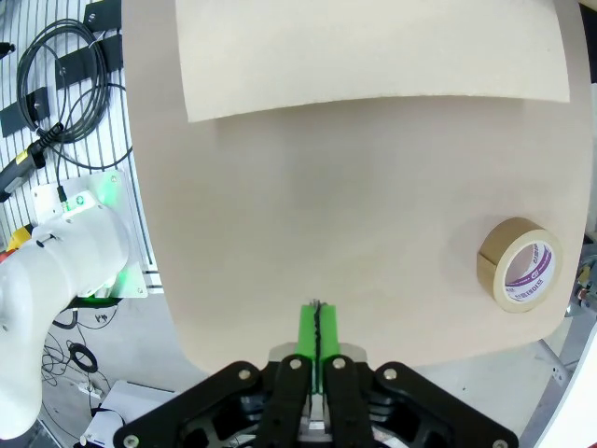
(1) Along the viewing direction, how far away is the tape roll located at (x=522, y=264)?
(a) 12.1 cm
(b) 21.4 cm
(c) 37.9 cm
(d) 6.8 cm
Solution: (c) 37.9 cm
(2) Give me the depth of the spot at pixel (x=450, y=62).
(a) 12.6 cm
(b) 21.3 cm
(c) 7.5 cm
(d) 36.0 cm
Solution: (b) 21.3 cm
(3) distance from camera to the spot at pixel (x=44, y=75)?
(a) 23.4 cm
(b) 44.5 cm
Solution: (b) 44.5 cm
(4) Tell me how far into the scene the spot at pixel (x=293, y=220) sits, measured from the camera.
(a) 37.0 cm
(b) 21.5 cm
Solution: (a) 37.0 cm
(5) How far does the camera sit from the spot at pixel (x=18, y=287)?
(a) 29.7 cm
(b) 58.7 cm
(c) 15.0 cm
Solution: (a) 29.7 cm
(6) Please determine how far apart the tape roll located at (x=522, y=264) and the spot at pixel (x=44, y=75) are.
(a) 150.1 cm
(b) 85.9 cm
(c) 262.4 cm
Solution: (b) 85.9 cm
